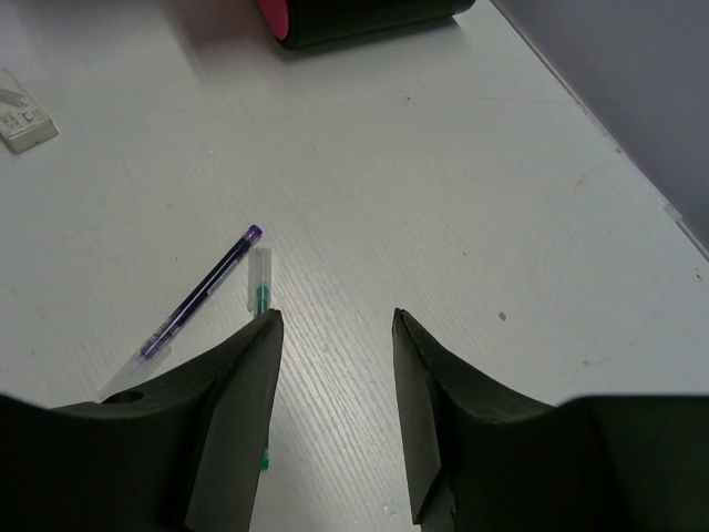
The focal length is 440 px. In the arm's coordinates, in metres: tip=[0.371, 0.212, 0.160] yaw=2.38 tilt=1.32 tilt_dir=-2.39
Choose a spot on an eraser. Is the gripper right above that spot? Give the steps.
Eraser: at (26, 124)
Going straight down, the gripper lands at: (295, 388)
Gap right in the picture ≈ -0.193 m
Gap up in the picture ≈ 0.160 m
Picture right, in the arm's axes = (cos(yaw), sin(yaw)) = (cos(2.38), sin(2.38)) = (-0.724, 0.690)
Picture up, in the arm's axes = (-sin(yaw), cos(yaw)) = (-0.690, -0.724)
Move = gap right × picture right + gap up × picture up = -0.193 × (-0.724, 0.690) + 0.160 × (-0.690, -0.724) = (0.029, -0.249) m
Goal = tip + move = (0.371, 0.212) + (0.029, -0.249) = (0.400, -0.037) m
Length of the move = √(0.029² + (-0.249)²) = 0.251 m
Lined up (within 0.02 m)? 0.251 ≥ 0.02, so no
